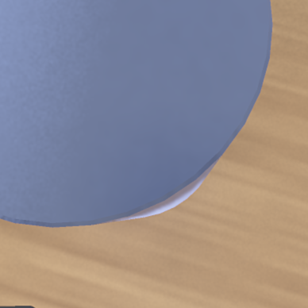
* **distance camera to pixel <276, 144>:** 12 centimeters
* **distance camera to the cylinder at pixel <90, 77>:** 5 centimeters
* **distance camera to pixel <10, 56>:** 5 centimeters
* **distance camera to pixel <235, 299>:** 11 centimeters
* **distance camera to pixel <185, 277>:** 12 centimeters
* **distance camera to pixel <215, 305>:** 11 centimeters
